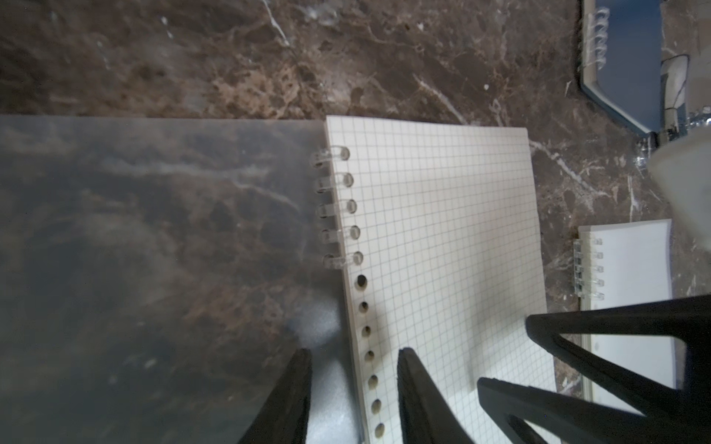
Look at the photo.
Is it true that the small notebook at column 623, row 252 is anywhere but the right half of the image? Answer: no
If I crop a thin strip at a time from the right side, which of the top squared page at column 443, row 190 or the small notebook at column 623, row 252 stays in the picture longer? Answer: the top squared page
